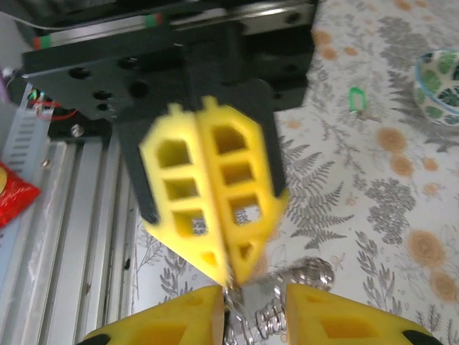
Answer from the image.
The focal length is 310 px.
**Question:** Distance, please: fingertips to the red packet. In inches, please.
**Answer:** The red packet is 12.7 inches away.

